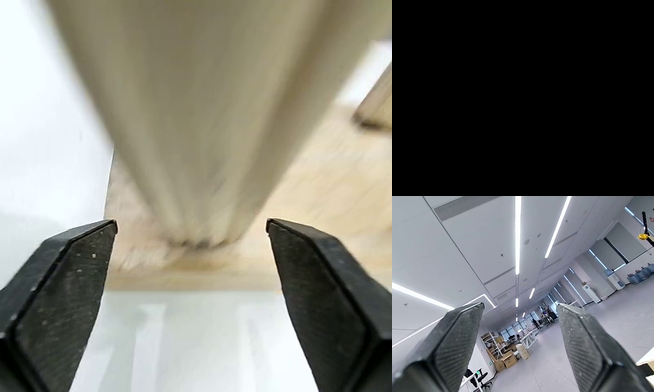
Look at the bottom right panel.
The distance from the camera to the spot at pixel (571, 360) is 0.08 m.
From the viewpoint of this photo, the spot at pixel (459, 370) is 0.07 m away.
The distance between the camera and the spot at pixel (459, 357) comes out to 0.07 m.
From where the picture was taken, the spot at pixel (560, 315) is about 0.09 m away.
From the viewpoint of this photo, the spot at pixel (457, 320) is 0.07 m away.
A string stretched from the spot at pixel (457, 320) to the spot at pixel (560, 315) would measure 0.07 m.
From the viewpoint of this photo, the spot at pixel (469, 333) is 0.08 m away.
